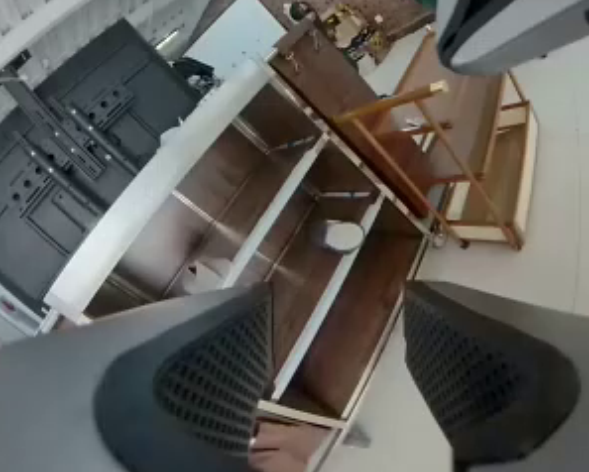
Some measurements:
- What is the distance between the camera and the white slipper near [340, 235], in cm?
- approx. 98.3 centimetres
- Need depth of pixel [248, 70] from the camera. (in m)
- approx. 0.687 metres
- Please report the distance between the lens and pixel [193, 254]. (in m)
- approx. 1.121 metres
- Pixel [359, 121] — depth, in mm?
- approx. 795 millimetres
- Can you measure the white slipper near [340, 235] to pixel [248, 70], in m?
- approx. 0.578 metres
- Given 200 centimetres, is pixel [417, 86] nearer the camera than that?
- yes
